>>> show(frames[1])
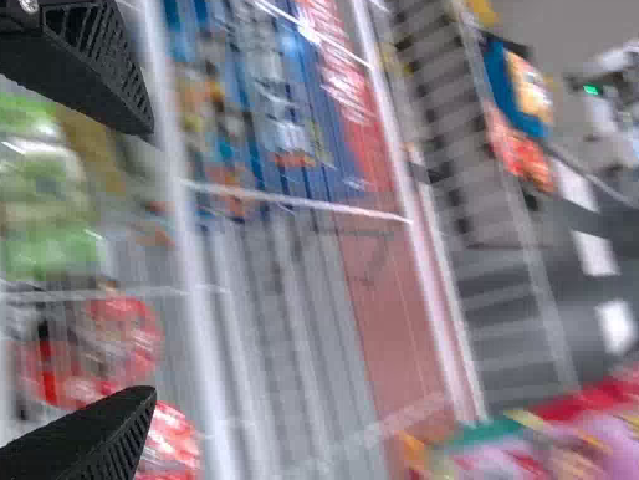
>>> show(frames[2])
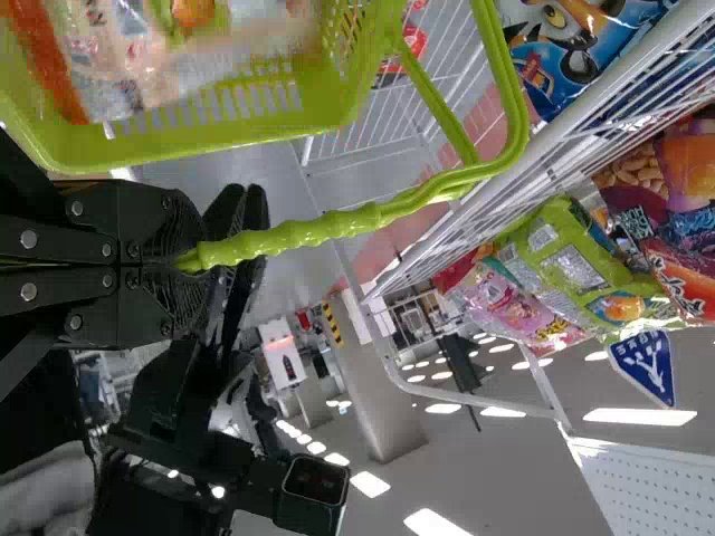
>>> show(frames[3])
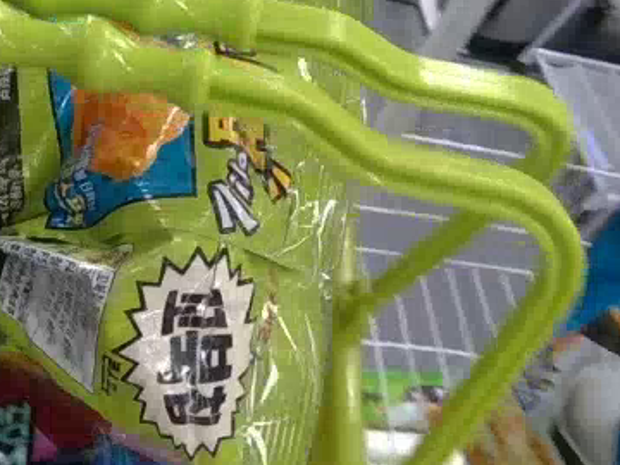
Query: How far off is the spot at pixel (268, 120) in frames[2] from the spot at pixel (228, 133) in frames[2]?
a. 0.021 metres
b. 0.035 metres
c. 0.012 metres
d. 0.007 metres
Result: b. 0.035 metres
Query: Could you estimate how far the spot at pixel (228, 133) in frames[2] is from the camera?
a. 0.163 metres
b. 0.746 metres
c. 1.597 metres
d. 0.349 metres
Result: d. 0.349 metres
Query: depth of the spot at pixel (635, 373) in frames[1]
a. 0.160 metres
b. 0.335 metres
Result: b. 0.335 metres
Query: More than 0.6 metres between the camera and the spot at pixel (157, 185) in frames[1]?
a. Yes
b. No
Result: b. No
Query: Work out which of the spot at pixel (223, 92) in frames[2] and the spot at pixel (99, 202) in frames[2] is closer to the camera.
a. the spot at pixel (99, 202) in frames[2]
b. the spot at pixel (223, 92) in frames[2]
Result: a. the spot at pixel (99, 202) in frames[2]
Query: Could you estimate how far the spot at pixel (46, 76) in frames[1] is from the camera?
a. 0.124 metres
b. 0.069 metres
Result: a. 0.124 metres
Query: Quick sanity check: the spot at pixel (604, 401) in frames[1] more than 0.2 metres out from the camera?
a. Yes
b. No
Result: a. Yes
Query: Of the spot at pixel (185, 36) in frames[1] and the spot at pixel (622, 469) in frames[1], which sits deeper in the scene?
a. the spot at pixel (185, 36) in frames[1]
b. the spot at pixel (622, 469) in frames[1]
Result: a. the spot at pixel (185, 36) in frames[1]
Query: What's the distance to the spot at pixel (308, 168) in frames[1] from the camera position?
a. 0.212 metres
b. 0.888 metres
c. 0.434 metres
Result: c. 0.434 metres
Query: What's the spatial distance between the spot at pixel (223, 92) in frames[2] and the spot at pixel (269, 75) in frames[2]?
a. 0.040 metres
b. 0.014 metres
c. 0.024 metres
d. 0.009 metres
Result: a. 0.040 metres
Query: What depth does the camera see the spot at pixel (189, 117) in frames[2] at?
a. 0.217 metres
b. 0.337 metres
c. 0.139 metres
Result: b. 0.337 metres
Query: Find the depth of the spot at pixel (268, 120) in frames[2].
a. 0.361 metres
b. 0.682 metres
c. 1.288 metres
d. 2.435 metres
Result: a. 0.361 metres
